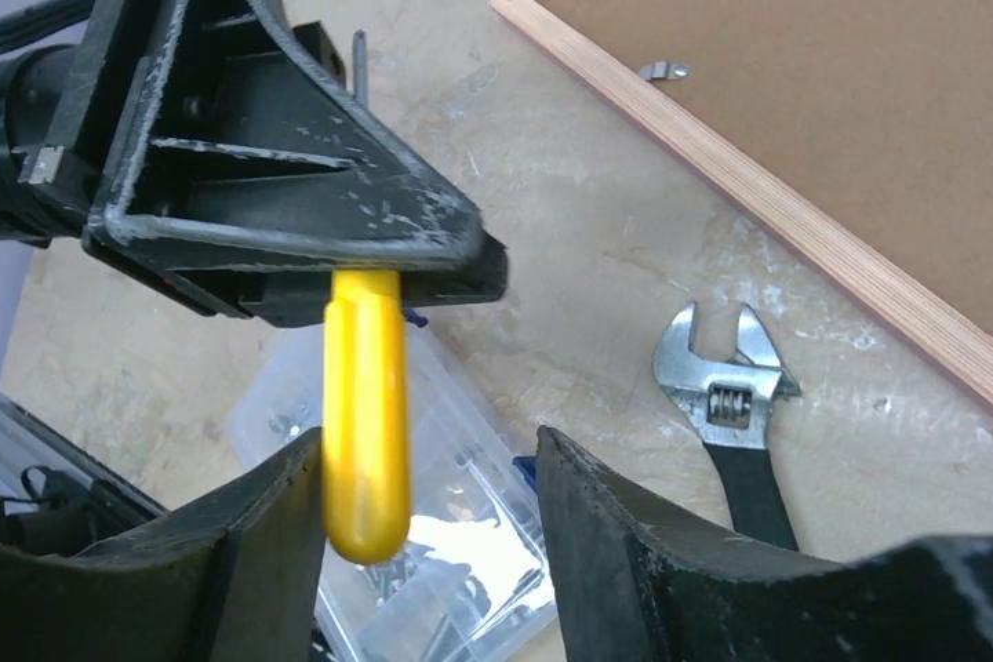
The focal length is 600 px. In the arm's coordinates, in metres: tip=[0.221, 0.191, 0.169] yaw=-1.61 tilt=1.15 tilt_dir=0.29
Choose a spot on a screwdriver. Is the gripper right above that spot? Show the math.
Screwdriver: pixel (367, 430)
Going straight down, the gripper lands at: (433, 445)
Offset right in the picture ≈ 0.005 m, ignoring height (the point only appears left of the landing spot because of the viewpoint)
Offset up in the picture ≈ 0.001 m
Picture right, in the arm's axes = (cos(yaw), sin(yaw)) = (cos(-1.61), sin(-1.61)) = (-0.039, -0.999)
Picture up, in the arm's axes = (-sin(yaw), cos(yaw)) = (0.999, -0.039)
Move = offset right * picture right + offset up * picture up = 0.005 * (-0.039, -0.999) + 0.001 * (0.999, -0.039) = (0.001, -0.005) m
Target = tip + move = (0.221, 0.191) + (0.001, -0.005) = (0.222, 0.186) m
Length of the move = sqrt(0.001^2 + (-0.005)^2) = 0.005 m
Lined up (within 0.02 m)? 0.005 < 0.02, so yes
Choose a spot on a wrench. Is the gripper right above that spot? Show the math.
Wrench: pixel (724, 393)
Going straight down, the gripper lands at: (433, 445)
Offset right in the picture ≈ 0.042 m
Offset up in the picture ≈ 0.026 m
Picture right, in the arm's axes = (cos(yaw), sin(yaw)) = (cos(-1.61), sin(-1.61)) = (-0.039, -0.999)
Picture up, in the arm's axes = (-sin(yaw), cos(yaw)) = (0.999, -0.039)
Move = offset right * picture right + offset up * picture up = 0.042 * (-0.039, -0.999) + 0.026 * (0.999, -0.039) = (0.024, -0.043) m
Target = tip + move = (0.221, 0.191) + (0.024, -0.043) = (0.245, 0.148) m
Length of the move = sqrt(0.024^2 + (-0.043)^2) = 0.049 m
Lined up (within 0.02 m)? 0.049 >= 0.02, so no
